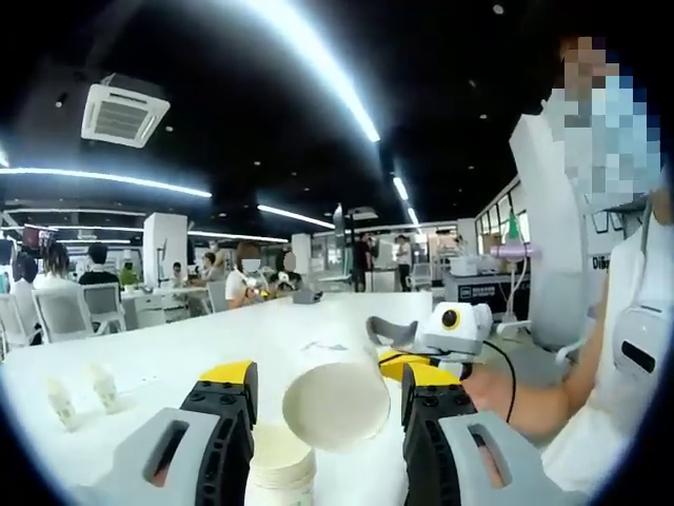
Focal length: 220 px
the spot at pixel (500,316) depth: 7.0 ft
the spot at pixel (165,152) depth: 7.6 ft
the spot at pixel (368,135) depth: 7.9 ft
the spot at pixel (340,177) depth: 13.0 ft
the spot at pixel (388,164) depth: 11.4 ft
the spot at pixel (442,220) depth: 18.5 ft
